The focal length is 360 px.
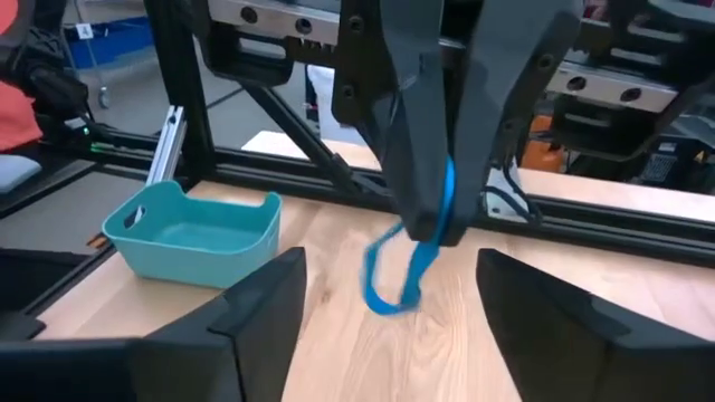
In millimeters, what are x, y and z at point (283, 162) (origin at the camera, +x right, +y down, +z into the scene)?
(-109, -58, 518)

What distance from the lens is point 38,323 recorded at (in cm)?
29.9

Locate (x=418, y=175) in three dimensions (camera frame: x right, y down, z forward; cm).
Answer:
(1.3, -0.6, 8.0)

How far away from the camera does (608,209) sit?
462mm

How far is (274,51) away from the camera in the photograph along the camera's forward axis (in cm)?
15.0

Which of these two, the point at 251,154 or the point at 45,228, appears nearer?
the point at 251,154

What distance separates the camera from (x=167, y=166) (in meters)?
0.439

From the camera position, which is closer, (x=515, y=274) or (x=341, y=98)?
(x=515, y=274)

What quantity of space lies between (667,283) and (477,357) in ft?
0.819

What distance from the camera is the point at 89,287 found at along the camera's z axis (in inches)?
13.47

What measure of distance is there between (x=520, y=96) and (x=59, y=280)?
422 millimetres

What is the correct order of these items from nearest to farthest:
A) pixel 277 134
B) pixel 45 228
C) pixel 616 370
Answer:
pixel 616 370
pixel 277 134
pixel 45 228

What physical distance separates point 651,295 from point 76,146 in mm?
776

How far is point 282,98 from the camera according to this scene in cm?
42.7

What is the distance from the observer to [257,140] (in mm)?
621

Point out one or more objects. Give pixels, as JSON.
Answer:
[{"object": "blue rubber band", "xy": [408, 262]}]

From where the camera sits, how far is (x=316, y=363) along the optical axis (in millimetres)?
290

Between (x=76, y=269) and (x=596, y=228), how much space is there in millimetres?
572
